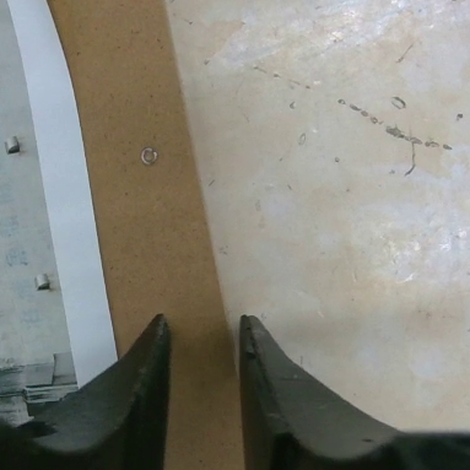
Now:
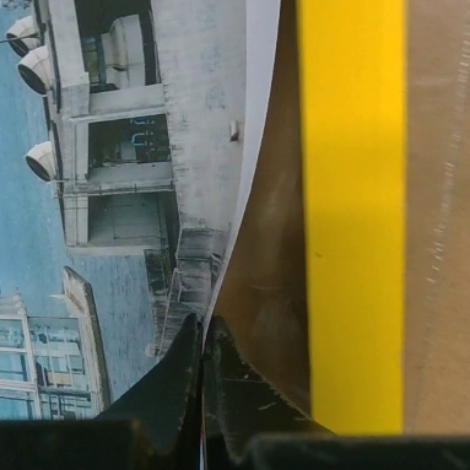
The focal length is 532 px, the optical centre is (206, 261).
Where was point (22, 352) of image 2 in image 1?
out of view
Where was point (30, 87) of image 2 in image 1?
out of view
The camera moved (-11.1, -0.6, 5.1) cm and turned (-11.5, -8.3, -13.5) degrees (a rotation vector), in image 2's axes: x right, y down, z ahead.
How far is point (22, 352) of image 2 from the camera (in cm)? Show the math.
In image 1: out of view, so can't triangulate
Depth by eye ≈ 17.2 cm
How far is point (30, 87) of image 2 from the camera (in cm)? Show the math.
In image 1: out of view, so can't triangulate
Depth by eye ≈ 15.1 cm
